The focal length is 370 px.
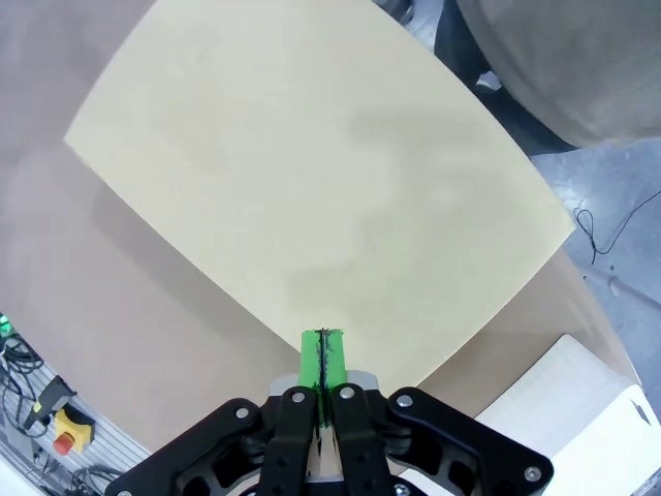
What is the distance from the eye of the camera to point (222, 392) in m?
0.420

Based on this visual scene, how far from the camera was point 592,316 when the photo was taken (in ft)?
1.251

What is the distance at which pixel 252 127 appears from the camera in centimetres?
22.4

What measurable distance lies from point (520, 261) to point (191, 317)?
0.333 metres

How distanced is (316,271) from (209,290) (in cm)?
18.2

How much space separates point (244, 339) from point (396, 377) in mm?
194

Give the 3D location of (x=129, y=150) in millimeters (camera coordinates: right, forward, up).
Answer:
(-141, 229, 74)

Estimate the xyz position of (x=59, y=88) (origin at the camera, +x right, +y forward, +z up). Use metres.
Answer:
(-0.317, 0.321, 0.195)

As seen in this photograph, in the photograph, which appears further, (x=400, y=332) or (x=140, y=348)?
(x=140, y=348)

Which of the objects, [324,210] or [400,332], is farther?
[400,332]

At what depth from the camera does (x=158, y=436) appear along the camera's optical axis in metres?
0.450

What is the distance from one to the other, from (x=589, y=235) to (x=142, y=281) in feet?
4.811

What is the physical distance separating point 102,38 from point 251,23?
24.3cm

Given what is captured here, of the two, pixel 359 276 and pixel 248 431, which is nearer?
pixel 248 431

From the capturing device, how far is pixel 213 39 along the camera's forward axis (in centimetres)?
20.7

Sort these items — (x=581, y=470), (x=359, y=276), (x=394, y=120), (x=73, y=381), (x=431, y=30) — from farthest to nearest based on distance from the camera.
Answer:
(x=431, y=30) > (x=73, y=381) > (x=581, y=470) > (x=359, y=276) > (x=394, y=120)

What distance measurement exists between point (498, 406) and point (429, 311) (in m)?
0.250

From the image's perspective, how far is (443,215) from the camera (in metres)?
0.235

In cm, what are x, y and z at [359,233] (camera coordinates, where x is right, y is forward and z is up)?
(1.9, 24.0, 1.5)

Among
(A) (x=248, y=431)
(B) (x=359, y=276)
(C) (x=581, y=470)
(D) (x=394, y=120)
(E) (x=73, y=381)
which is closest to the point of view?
(A) (x=248, y=431)

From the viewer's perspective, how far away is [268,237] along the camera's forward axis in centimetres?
24.4

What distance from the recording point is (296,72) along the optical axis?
213 millimetres

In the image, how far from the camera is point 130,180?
0.770ft
